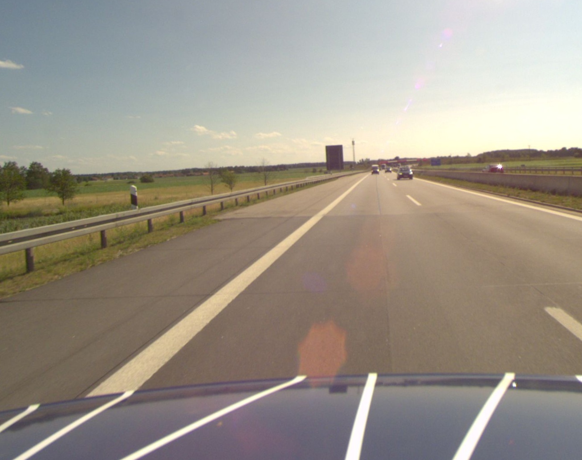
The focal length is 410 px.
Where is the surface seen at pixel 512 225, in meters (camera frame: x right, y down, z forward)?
(5.95, -0.05, 10.03)

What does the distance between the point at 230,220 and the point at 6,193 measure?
9019 cm

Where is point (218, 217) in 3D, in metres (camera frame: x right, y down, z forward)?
(-2.45, -0.52, 15.68)

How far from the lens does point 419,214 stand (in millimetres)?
13461

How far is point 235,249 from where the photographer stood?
914cm

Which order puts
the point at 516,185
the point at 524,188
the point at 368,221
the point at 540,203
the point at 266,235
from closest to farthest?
the point at 266,235, the point at 368,221, the point at 540,203, the point at 524,188, the point at 516,185

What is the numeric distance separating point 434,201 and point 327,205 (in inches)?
199

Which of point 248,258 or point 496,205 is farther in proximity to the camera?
point 496,205

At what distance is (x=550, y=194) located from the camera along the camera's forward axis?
51.2 ft

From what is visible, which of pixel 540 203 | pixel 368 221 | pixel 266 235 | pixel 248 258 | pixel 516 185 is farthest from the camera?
pixel 516 185

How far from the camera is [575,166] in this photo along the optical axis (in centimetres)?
3718

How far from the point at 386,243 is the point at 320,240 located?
5.15ft

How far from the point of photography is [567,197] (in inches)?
558

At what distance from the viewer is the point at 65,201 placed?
8805cm

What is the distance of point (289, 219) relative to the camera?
1378 cm

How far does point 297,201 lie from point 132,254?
12.6m

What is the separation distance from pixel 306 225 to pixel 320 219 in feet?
5.13

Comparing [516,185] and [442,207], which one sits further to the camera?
[516,185]

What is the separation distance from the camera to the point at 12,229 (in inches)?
1244

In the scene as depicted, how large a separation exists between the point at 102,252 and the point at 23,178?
92.9 metres

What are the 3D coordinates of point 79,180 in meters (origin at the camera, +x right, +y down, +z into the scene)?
(-39.83, -10.34, 88.90)

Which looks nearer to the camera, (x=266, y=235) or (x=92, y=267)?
(x=92, y=267)

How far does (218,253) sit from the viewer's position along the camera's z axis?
29.0ft
